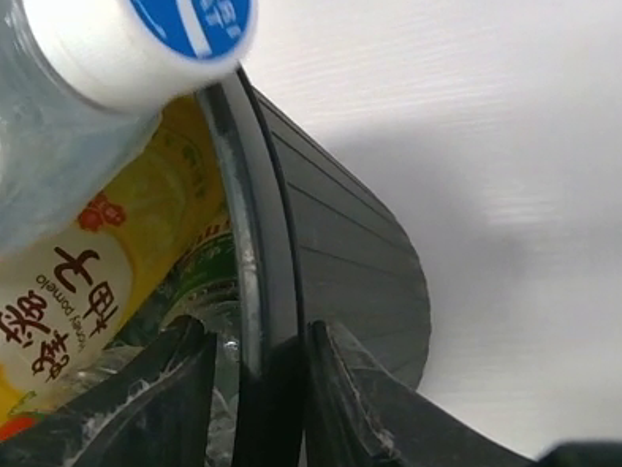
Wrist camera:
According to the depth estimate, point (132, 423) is 82 mm from the camera.
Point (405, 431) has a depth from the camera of 85 mm.
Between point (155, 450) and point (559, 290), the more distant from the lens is point (559, 290).
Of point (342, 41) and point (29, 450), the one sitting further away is point (342, 41).
